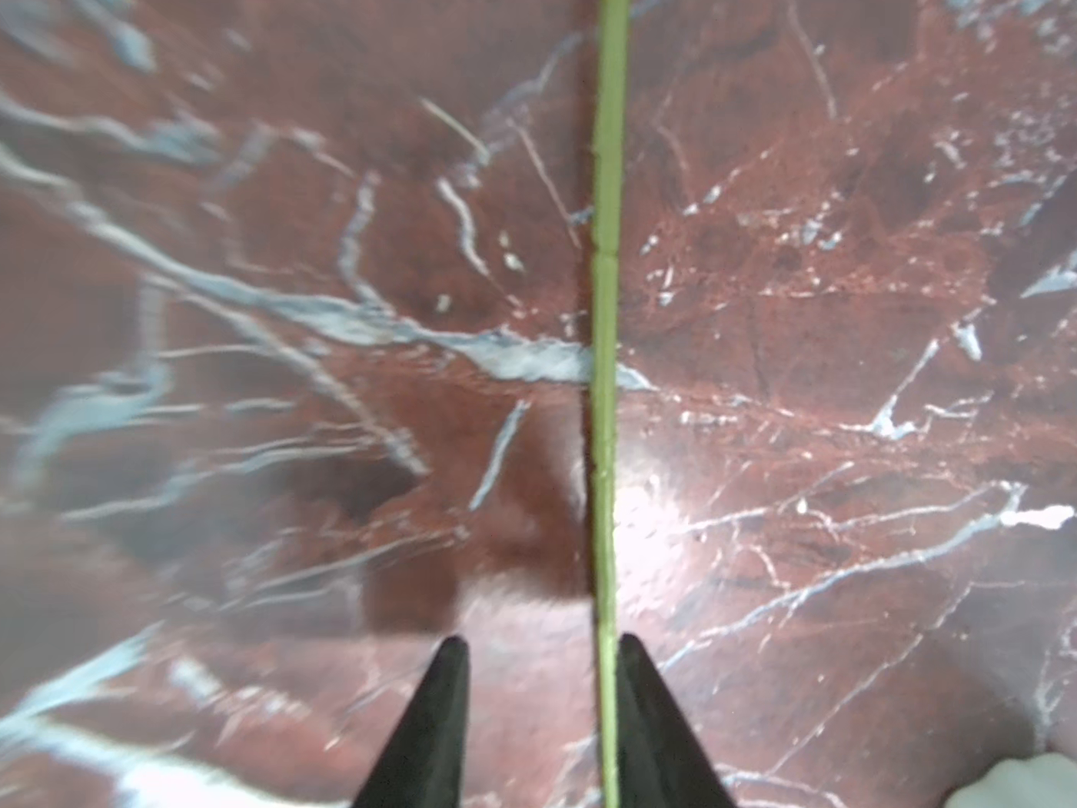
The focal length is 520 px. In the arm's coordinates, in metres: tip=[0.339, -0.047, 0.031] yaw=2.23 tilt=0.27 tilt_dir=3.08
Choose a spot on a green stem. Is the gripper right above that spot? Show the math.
Green stem: pixel (604, 201)
Where the gripper would land: (530, 614)
Error right in the picture: about 0.013 m
Error up in the picture: about 0.075 m
Picture right, in the arm's axes = (cos(yaw), sin(yaw)) = (cos(2.23), sin(2.23)) = (-0.612, 0.790)
Picture up, in the arm's axes = (-sin(yaw), cos(yaw)) = (-0.790, -0.612)
Move = error right * picture right + error up * picture up = 0.013 * (-0.612, 0.790) + 0.075 * (-0.790, -0.612) = (-0.067, -0.036) m
Target = tip + move = (0.339, -0.047) + (-0.067, -0.036) = (0.272, -0.083) m
Length of the move = sqrt((-0.067)^2 + (-0.036)^2) = 0.076 m
Lined up (within 0.02 m)? 0.076 >= 0.02, so no
